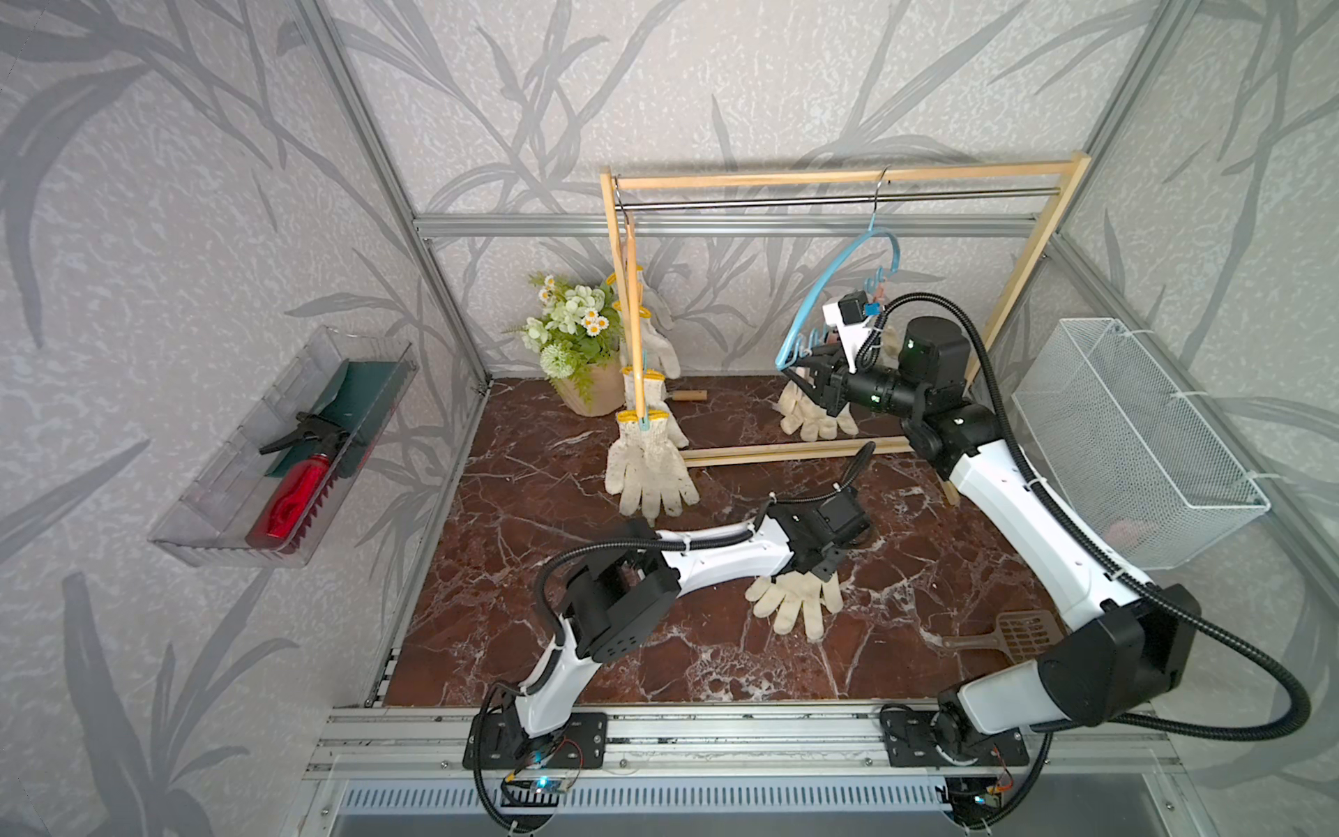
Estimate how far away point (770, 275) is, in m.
1.074
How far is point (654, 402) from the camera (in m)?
0.800
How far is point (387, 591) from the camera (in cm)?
91.3
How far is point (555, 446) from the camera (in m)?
1.105
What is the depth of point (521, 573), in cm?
92.1
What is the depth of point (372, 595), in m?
0.876
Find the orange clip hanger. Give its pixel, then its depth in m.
(633, 255), 0.659 m
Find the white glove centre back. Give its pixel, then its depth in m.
(650, 298), 0.976 m
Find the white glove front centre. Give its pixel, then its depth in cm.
(654, 344), 89.9 cm
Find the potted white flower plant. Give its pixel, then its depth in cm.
(574, 330), 89.1 cm
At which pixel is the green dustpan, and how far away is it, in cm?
(361, 397), 76.4 cm
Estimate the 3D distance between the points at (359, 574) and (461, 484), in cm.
24.4
